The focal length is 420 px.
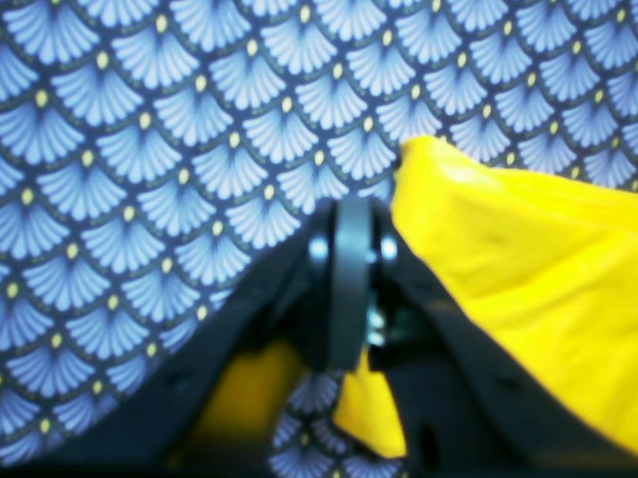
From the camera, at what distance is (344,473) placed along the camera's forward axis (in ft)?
0.713

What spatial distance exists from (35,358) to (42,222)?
0.060 meters

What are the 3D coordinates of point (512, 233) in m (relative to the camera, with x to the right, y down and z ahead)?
(0.083, -0.002, 0.175)

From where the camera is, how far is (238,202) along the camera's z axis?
195 mm

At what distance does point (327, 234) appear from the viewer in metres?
0.099

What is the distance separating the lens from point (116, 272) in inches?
7.49

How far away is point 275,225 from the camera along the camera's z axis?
20.0 cm

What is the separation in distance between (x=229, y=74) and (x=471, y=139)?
0.120 meters

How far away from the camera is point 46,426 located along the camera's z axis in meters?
0.191

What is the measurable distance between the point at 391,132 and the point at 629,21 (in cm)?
14.6

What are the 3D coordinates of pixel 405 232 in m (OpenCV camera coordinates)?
(0.037, -0.003, 0.176)

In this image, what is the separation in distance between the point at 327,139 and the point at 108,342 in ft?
0.447

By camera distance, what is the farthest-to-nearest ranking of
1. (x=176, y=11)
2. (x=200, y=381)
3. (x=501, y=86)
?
(x=501, y=86) → (x=176, y=11) → (x=200, y=381)

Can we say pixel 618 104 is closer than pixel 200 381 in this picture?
No

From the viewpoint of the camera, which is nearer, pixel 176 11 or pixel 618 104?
pixel 176 11

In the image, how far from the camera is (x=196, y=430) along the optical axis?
56 millimetres

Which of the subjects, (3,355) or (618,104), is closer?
(3,355)

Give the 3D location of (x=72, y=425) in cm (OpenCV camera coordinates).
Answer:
(-11.2, 8.5, 19.3)

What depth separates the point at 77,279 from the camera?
188 millimetres

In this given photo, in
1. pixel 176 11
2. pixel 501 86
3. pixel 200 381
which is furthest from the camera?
pixel 501 86

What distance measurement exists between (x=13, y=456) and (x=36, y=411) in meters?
0.022

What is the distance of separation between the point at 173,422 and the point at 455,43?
208 mm

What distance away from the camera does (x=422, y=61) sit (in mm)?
201
